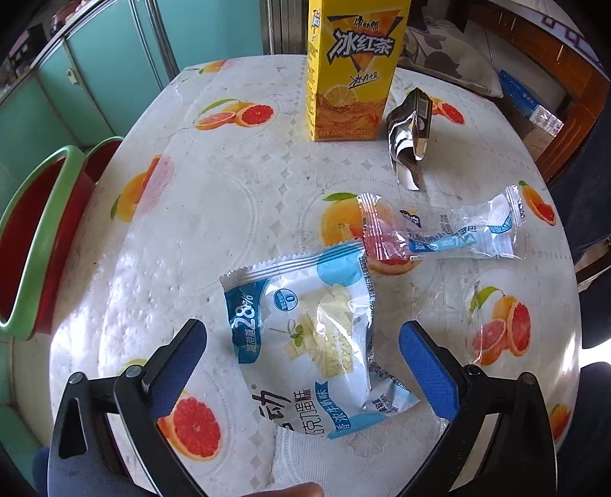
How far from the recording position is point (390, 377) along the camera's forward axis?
9.4 centimetres

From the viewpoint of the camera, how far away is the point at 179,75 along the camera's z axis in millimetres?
248

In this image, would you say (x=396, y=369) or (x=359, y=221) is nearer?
(x=396, y=369)

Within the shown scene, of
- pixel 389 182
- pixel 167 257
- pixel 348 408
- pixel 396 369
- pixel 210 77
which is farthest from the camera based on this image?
pixel 210 77

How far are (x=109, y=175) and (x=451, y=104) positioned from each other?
40.8 centimetres

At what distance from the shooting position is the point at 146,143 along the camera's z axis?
0.595ft

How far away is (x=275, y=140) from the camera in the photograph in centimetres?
17.3

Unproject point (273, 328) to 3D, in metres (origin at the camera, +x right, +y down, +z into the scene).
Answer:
(-0.014, 0.039, 0.114)

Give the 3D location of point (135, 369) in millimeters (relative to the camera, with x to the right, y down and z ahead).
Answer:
(-60, 43, 61)

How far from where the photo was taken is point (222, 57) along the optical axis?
1.559 feet

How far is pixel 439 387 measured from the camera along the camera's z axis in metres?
0.066

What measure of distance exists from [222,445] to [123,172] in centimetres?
23.4

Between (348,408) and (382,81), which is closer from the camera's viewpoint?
(348,408)

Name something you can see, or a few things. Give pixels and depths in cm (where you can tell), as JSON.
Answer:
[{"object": "crumpled dark foil pack", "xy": [411, 130], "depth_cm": 12.5}, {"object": "torn white-and-blue cake wrapper", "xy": [306, 329], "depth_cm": 11.4}, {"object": "clear wrapper", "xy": [439, 233]}, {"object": "orange-print tablecloth", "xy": [229, 191], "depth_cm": 15.3}, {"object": "upright yellow tea carton", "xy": [351, 69], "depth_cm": 11.5}]

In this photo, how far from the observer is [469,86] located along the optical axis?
361mm

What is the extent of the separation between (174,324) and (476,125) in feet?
1.201

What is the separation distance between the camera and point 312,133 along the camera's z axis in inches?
6.70

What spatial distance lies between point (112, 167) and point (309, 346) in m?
0.248
